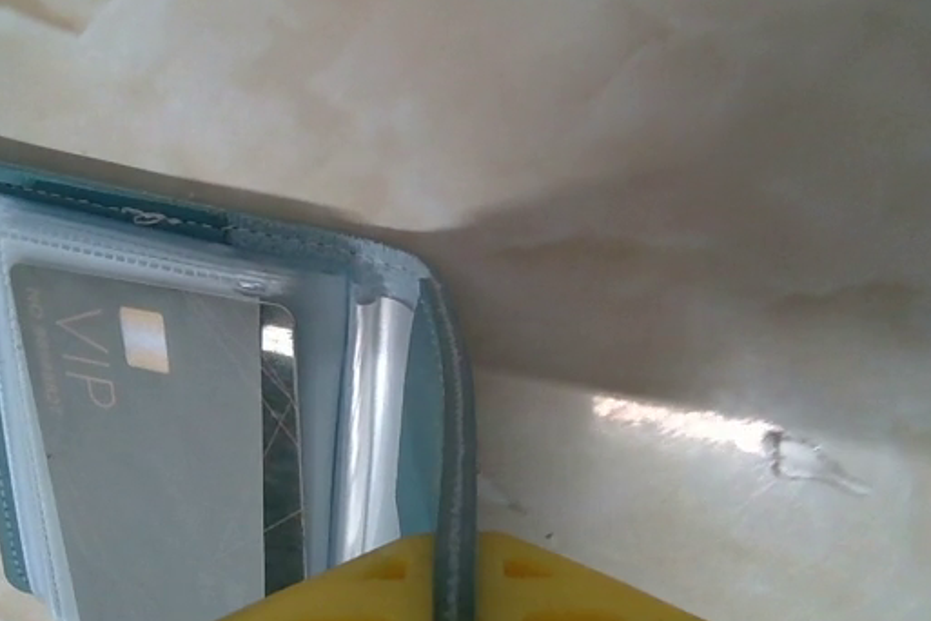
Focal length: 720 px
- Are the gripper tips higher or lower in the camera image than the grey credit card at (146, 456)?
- lower
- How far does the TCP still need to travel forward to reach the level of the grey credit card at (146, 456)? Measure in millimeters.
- 40 millimeters
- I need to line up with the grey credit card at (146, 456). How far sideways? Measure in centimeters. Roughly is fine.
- left 6 centimeters
